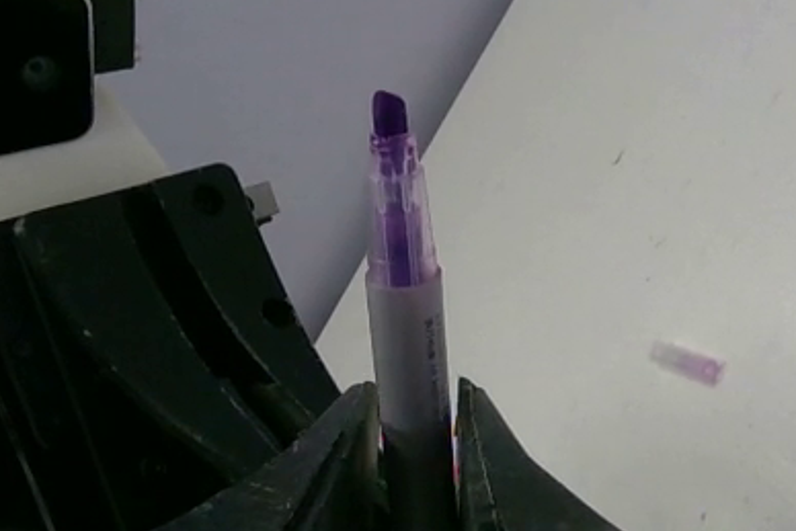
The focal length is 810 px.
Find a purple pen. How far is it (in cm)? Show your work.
Pixel: (407, 298)
Opposite edges: (377, 385), (449, 379)
Span in pixels = sqrt((449 - 377)**2 + (385 - 379)**2) = 72 px
Actual span ~ 1.2 cm
Depth = focal length * actual span / span in pixels = 810 * 1.2 / 72 = 13.5 cm
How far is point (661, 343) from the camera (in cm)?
45.9
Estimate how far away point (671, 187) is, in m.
0.492
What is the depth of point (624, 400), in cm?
46.6
